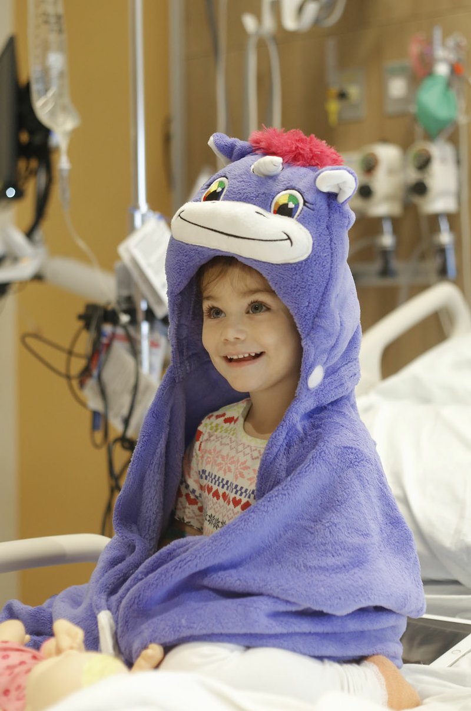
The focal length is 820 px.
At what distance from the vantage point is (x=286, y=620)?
2.91ft

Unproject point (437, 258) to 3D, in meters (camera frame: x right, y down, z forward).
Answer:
(0.58, -0.28, 2.38)

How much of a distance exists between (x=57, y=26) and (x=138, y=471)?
43.8 inches

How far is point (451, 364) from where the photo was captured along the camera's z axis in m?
1.81

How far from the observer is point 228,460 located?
109 centimetres

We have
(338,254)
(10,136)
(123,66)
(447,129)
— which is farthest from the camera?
(123,66)

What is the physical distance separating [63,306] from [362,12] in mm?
1363

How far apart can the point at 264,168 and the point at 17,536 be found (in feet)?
7.16

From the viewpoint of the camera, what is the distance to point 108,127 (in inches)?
111

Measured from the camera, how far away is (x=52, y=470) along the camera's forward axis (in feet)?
9.41

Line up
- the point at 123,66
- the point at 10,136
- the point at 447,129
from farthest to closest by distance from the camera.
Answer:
the point at 123,66 → the point at 447,129 → the point at 10,136

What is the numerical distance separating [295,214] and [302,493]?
12.5 inches

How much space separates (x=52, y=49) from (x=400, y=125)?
1.13 meters

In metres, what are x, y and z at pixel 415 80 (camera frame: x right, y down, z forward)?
(0.53, -0.80, 2.40)

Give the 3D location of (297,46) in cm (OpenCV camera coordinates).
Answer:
(20, -100, 265)

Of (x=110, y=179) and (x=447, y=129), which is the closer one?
(x=447, y=129)

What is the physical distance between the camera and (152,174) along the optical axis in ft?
9.41

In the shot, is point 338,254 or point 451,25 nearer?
point 338,254

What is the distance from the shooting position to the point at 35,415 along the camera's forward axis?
9.30ft

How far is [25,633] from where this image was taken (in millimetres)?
1045

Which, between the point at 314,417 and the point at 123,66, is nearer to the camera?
the point at 314,417

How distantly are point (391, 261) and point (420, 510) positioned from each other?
1.12m

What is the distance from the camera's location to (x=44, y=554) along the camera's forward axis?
119 centimetres
